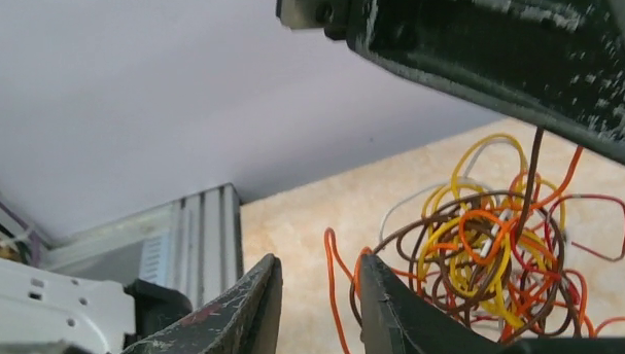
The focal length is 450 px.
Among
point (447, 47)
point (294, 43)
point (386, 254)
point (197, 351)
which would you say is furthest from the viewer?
point (294, 43)

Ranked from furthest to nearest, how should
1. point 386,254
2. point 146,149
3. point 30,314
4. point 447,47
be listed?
1. point 146,149
2. point 386,254
3. point 30,314
4. point 447,47

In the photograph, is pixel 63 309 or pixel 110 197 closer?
pixel 63 309

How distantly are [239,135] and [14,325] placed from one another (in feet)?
1.249

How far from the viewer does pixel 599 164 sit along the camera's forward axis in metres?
0.489

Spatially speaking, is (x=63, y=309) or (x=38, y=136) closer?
(x=63, y=309)

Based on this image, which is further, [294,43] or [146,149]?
[146,149]

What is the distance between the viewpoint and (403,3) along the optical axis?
0.123 metres

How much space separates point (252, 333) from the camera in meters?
0.094

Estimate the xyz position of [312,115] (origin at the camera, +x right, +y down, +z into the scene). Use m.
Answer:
(0.001, -0.082, 0.608)

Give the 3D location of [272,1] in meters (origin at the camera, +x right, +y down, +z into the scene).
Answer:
(-0.044, -0.195, 0.510)

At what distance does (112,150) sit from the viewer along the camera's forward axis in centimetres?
59.3

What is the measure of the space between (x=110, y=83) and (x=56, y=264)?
0.915ft

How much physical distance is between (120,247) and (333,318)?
1.104 feet

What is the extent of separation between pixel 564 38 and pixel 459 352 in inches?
2.91

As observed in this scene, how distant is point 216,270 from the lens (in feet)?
1.769

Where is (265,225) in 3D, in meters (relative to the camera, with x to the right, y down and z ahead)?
(-0.060, 0.063, 0.573)

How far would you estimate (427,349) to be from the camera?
0.229ft

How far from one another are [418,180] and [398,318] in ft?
1.571

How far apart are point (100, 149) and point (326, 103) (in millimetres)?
300

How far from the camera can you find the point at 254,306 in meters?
0.099

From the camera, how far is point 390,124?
63.4 centimetres

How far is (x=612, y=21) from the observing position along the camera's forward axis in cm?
9.0
